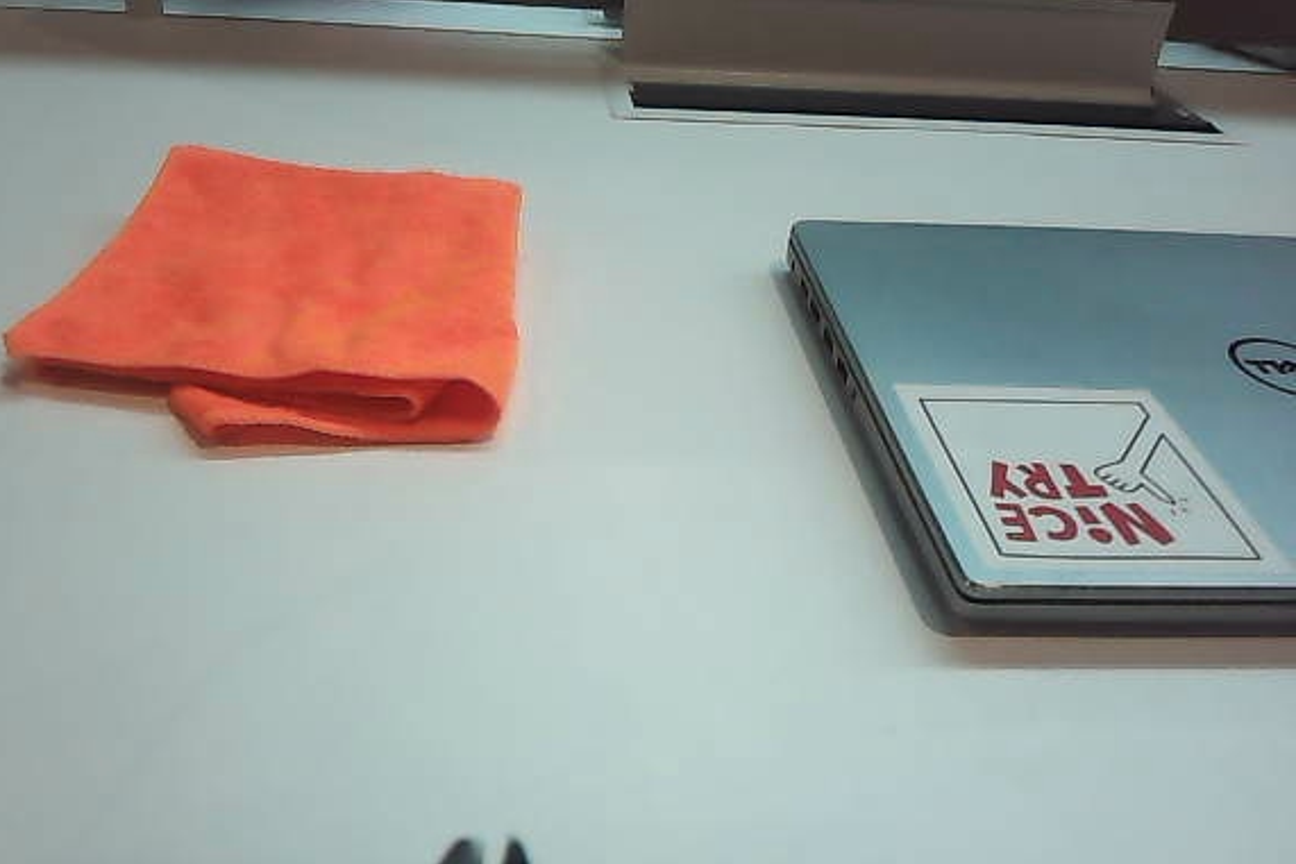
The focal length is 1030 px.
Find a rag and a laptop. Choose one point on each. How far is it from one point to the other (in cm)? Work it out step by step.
Rag: at (298, 323), depth ≈ 36.8 cm
Laptop: at (1070, 425), depth ≈ 33.8 cm
Offset across the image ≈ 26.3 cm
Depth offset = 36.8 − 33.8 = 3.0 cm
Distance = √(offset across the image² + depth offset²) = √(26.3² + 3.0²) = 26.5 cm
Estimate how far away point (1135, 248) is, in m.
0.453
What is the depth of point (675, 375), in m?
0.385
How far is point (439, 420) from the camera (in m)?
0.346
